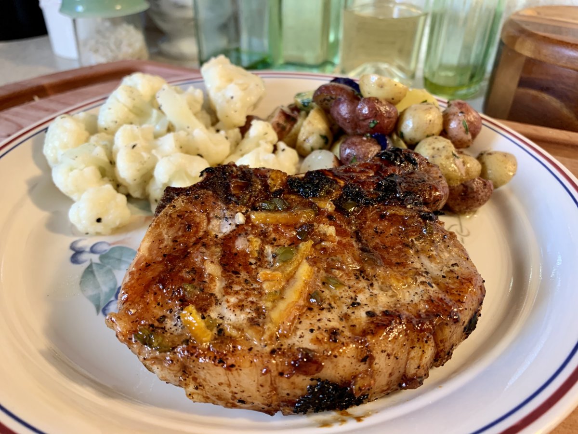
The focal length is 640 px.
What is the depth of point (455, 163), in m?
0.319
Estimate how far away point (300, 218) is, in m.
0.264
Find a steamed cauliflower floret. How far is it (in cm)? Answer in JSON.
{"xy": [192, 127], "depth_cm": 34.9}
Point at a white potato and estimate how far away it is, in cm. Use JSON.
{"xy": [443, 158], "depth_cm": 31.8}
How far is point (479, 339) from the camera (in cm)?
26.5
